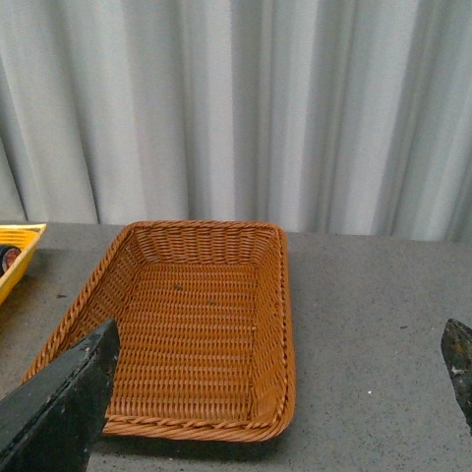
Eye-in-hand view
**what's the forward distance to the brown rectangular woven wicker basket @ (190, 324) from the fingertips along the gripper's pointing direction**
29.3 centimetres

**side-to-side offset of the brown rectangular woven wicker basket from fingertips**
left: 7.2 centimetres

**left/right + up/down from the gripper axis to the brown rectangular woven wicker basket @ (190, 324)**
left: 7.2 centimetres / down: 26.5 centimetres

